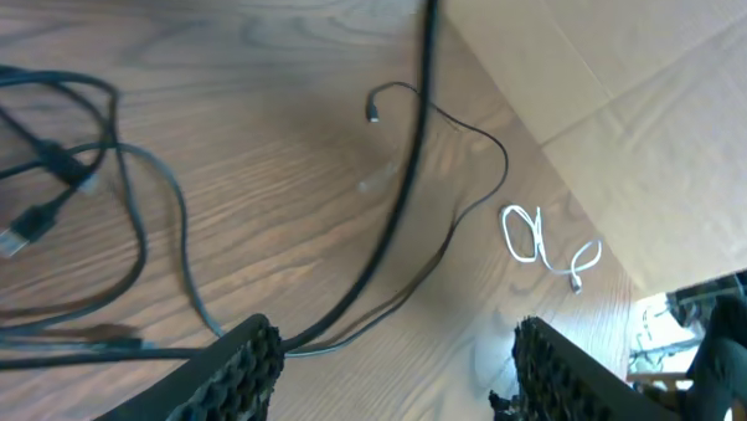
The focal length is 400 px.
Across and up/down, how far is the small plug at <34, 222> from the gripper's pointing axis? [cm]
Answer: left by 23.9 cm; down by 5.7 cm
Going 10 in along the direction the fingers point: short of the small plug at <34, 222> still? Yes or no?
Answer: no
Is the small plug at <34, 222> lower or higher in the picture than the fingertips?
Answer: higher
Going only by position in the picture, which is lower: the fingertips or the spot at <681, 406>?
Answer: the spot at <681, 406>
